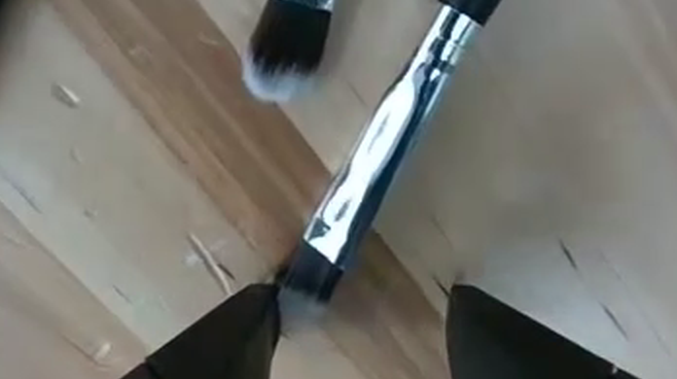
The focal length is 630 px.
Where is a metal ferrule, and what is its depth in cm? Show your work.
Pixel: (345, 216)
Opposite edges: (323, 254), (459, 11)
Span in the image = √((459 - 323)² + (254 - 11)²) = 278 px
Real span ≈ 4.0 cm
Depth = focal length · real span / span in the image = 630 · 4.0 / 278 = 9.1 cm
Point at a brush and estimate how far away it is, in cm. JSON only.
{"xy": [292, 26], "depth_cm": 8.4}
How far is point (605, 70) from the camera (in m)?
0.089
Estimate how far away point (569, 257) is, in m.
0.100
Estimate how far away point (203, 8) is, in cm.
8.3
